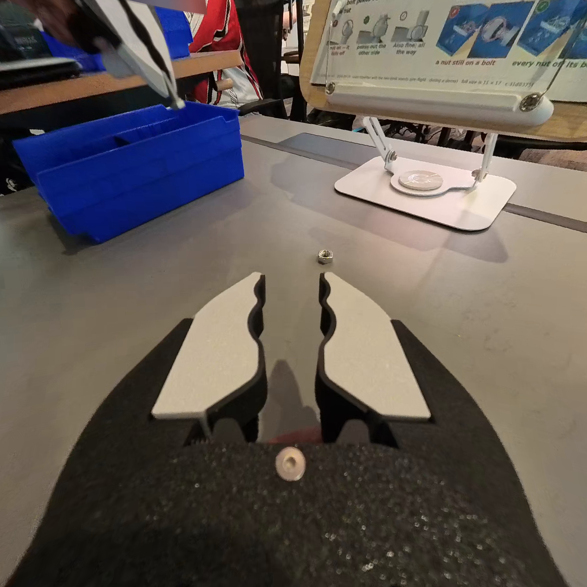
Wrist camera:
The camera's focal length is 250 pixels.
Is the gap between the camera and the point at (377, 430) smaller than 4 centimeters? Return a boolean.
False
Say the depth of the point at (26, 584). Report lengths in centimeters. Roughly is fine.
The depth is 4 centimeters.
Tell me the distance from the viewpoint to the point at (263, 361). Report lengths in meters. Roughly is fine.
That's 0.08 meters.
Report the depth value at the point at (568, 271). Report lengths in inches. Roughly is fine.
It's about 10 inches away.
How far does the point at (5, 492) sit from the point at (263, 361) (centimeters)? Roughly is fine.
Just about 22 centimeters.
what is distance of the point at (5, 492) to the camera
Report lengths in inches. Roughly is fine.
Maybe 6 inches.
